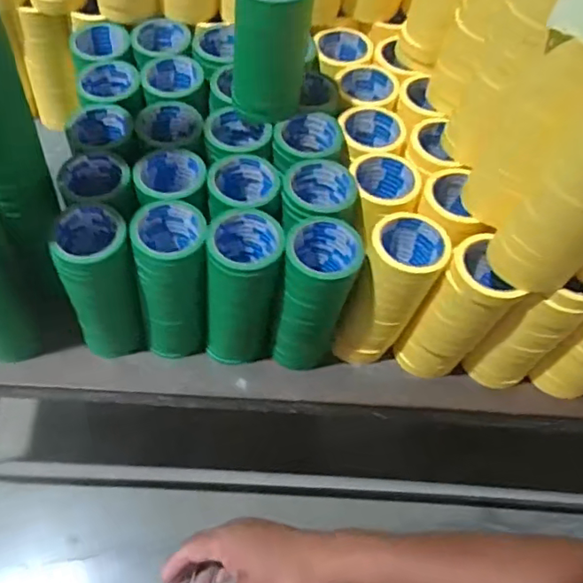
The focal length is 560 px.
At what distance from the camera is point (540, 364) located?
2.873 feet

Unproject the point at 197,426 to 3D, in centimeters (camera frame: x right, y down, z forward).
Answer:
(-25.4, 36.0, 140.8)

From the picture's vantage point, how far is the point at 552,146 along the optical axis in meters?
0.618

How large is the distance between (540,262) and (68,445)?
1.200 meters

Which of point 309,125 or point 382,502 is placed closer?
point 309,125

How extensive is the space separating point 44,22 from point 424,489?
1341 mm

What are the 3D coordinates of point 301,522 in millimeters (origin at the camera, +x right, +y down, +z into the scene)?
(20, 614, 1428)

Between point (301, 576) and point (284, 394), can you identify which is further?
point (284, 394)

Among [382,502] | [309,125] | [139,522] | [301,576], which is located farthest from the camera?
[382,502]

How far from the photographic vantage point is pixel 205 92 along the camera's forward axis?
0.860 meters

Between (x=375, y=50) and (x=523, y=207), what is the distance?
413 mm

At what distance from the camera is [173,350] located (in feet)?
2.780

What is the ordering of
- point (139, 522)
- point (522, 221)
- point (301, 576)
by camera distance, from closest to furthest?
1. point (301, 576)
2. point (522, 221)
3. point (139, 522)

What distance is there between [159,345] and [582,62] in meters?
0.609

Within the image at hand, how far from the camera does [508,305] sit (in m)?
0.713

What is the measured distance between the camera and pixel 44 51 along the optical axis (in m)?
0.949

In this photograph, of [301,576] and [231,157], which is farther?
[231,157]

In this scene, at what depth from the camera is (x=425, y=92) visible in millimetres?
898

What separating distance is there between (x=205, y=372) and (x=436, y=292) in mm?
352

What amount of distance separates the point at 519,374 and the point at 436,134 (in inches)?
14.77

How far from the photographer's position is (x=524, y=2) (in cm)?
66.1

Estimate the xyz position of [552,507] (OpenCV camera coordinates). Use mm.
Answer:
(623, 538, 1424)

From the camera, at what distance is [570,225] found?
0.641 meters
